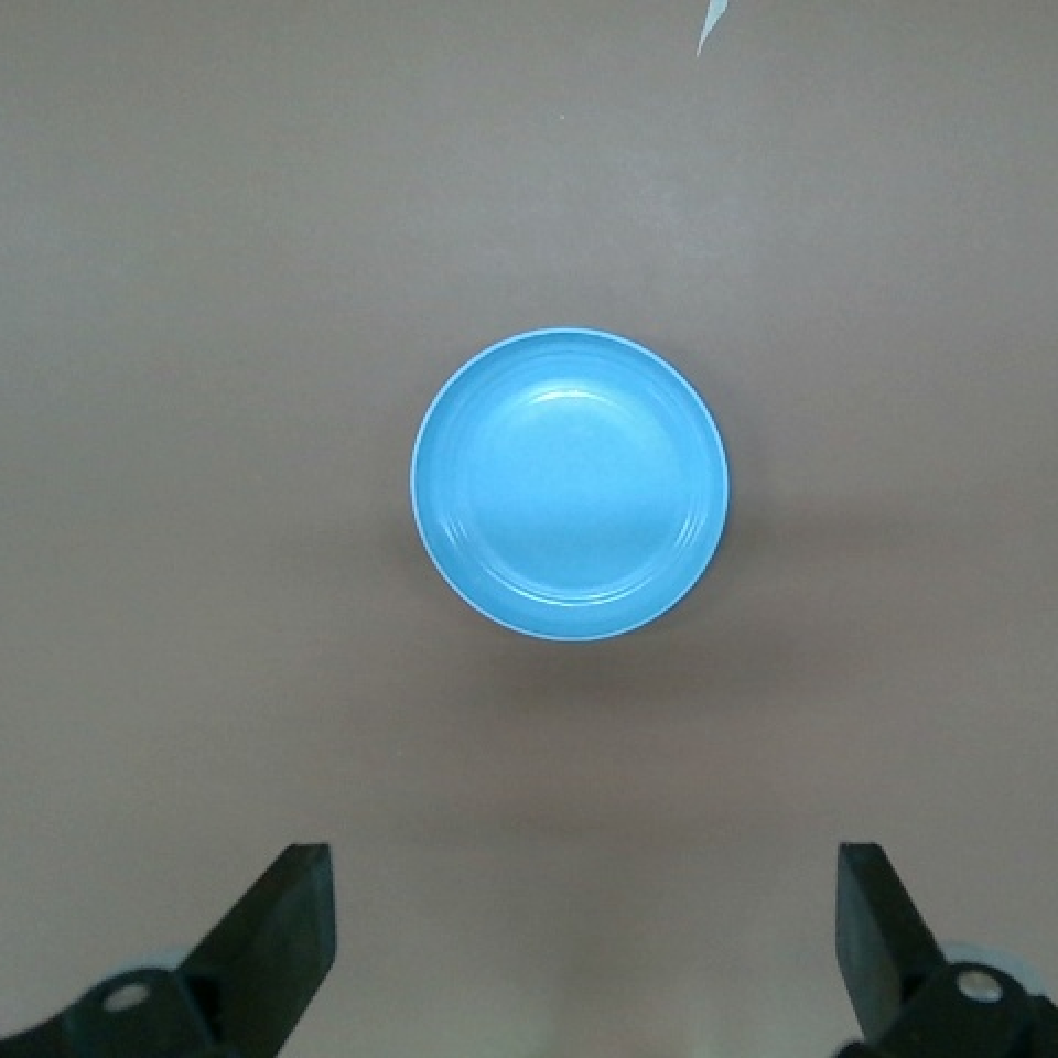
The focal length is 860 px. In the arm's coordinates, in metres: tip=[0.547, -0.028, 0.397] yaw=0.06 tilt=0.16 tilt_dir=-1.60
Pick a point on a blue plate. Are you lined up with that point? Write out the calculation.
Blue plate: at (569, 474)
Spot straight below the gripper: (633, 484)
Gap right in the picture ≈ -0.041 m
Gap up in the picture ≈ 0.007 m
Picture right, in the arm's axes = (cos(yaw), sin(yaw)) = (cos(0.06), sin(0.06)) = (0.998, 0.060)
Picture up, in the arm's axes = (-sin(yaw), cos(yaw)) = (-0.060, 0.998)
Move = gap right × picture right + gap up × picture up = -0.041 × (0.998, 0.060) + 0.007 × (-0.060, 0.998) = (-0.041, 0.005) m
Goal = tip + move = (0.547, -0.028) + (-0.041, 0.005) = (0.506, -0.023) m
Distance to move = √((-0.041)² + 0.005²) = 0.041 m
Lined up (within 0.02 m)? 0.041 ≥ 0.02, so no
